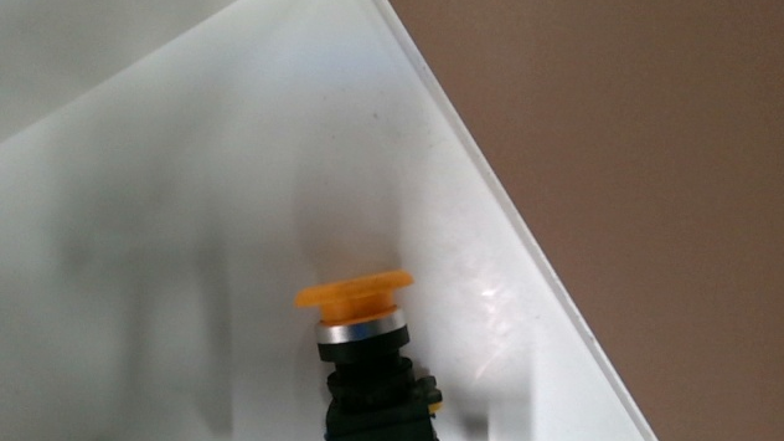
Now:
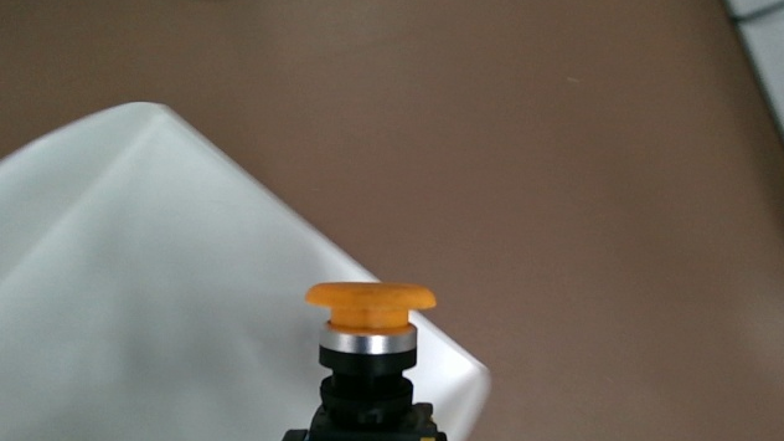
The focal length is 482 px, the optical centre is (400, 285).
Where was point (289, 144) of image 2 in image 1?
[435, 63]
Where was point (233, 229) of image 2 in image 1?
[380, 163]
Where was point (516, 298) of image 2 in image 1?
[653, 353]
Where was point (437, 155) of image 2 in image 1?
[617, 139]
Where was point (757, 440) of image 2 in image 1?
out of view
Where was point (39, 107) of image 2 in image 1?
out of view
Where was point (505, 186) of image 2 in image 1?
[690, 208]
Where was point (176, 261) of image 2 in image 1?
[277, 185]
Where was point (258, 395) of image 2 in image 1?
hidden
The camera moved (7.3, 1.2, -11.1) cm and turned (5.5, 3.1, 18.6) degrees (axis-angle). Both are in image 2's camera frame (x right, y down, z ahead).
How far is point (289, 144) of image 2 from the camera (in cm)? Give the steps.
In image 1: (435, 63)
Lens distortion: small
Without the rotation = (435, 63) rotated by (-5.5, -3.1, -18.6) degrees = (346, 120)
Shift in x = 346 - 289 = 57 px
Pixels from centre = 346 - 400 = -54 px
Depth = (focal length * move right - pixels from centre * move ahead) / shift = (482 * 7.3 - (-54) * (-11.1)) / 57 = (3518.6 - 599.4) / 57 = 2919.2 / 57 = 51.2 cm
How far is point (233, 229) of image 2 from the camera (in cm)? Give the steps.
In image 1: (380, 163)
Lens distortion: small
Without the rotation = (380, 163) rotated by (-5.5, -3.1, -18.6) degrees = (325, 227)
Shift in x = 325 - 233 = 92 px
Pixels from centre = 325 - 400 = -75 px
Depth = (focal length * move right - pixels from centre * move ahead) / shift = (482 * 7.3 - (-75) * (-11.1)) / 92 = (3518.6 - 832.5) / 92 = 2686.1 / 92 = 29.2 cm
